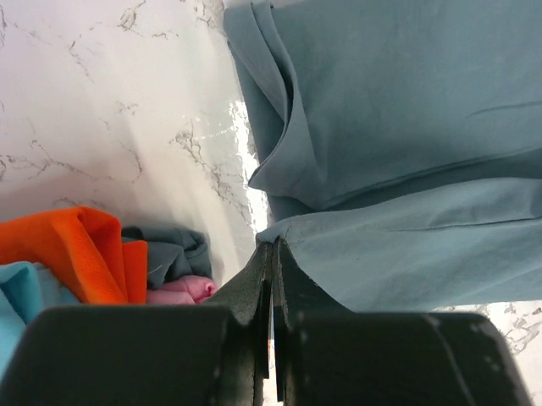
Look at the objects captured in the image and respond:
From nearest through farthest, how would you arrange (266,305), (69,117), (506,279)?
(266,305) → (69,117) → (506,279)

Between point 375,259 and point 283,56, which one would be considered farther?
point 375,259

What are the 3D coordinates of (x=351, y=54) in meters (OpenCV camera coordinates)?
(0.045, -0.089, 0.196)

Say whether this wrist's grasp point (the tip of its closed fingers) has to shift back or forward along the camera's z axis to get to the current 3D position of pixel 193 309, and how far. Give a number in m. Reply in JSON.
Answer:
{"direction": "back", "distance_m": 0.115}

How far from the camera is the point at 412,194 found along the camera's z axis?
0.225 metres

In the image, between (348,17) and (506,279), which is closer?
(348,17)

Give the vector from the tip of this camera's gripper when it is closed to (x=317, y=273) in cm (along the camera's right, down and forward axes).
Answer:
(3.1, 3.0, 8.3)

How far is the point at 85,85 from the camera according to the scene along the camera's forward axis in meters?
0.203

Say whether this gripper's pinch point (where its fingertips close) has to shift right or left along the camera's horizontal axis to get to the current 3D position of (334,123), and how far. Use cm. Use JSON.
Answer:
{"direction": "right", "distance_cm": 3.9}

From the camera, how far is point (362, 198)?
234 mm

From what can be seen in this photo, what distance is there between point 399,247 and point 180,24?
0.657 ft

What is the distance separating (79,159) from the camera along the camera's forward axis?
22.5cm

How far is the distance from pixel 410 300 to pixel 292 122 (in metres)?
0.161

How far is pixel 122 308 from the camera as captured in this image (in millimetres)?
35

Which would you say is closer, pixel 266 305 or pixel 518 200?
pixel 266 305

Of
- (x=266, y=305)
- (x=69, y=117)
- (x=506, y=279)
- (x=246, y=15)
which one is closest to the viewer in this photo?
(x=266, y=305)

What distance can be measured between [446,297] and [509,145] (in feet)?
0.385

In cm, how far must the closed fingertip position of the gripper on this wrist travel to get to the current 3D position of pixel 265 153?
8.4

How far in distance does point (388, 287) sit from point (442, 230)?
0.187ft

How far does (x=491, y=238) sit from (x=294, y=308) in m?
0.224

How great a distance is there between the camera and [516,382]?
3.0 cm

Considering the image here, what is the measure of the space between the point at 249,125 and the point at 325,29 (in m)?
0.072

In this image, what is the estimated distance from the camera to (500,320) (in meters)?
0.287

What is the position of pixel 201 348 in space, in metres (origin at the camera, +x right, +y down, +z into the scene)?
(-0.007, 0.014, 0.033)

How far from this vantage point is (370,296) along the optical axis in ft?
0.818

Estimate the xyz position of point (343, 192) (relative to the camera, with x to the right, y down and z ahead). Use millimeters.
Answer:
(47, -8, 233)

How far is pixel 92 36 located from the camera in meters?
0.191
